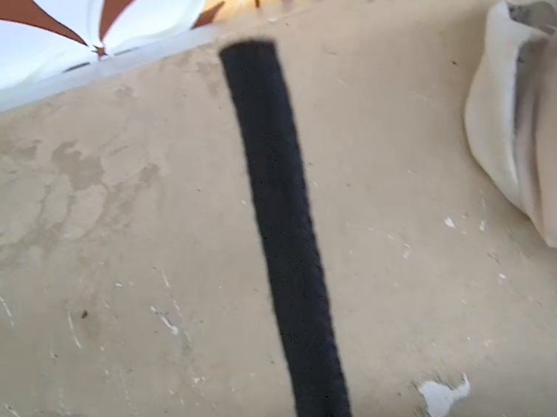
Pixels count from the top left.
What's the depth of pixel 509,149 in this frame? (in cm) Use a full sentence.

Looking through the camera, pixel 509,149 is about 29.1 cm away.

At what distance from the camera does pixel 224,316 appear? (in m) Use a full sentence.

The camera sees pixel 224,316 at a depth of 0.312 m.

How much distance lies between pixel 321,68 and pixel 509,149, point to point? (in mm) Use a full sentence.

The direct distance between pixel 321,68 and pixel 509,149 works out to 175 mm.

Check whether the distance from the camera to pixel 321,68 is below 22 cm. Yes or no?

No

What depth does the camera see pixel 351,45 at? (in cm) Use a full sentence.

Pixel 351,45 is at a depth of 42.3 cm.

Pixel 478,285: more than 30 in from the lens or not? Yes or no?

No

